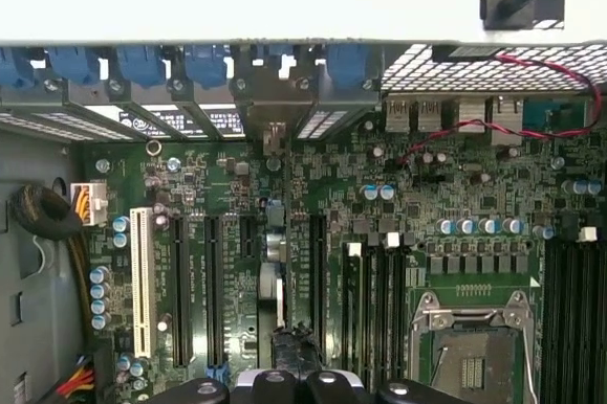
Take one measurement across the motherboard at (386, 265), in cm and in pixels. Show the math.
Real size ≈ 27.9 cm
Opposite edges: (92, 253), (557, 273)
Size in pixels = √((557 - 92)² + (273 - 253)²) = 465 px
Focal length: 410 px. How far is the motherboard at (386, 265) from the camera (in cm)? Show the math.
Distance = focal length · real size / size in pixels = 410 · 27.9 / 465 = 24.6 cm
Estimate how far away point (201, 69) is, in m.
0.122
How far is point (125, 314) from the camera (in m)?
0.246
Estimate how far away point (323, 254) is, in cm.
24.4
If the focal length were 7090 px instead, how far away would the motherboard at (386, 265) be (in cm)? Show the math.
Distance = focal length · real size / size in pixels = 7090 · 27.9 / 465 = 425.4 cm
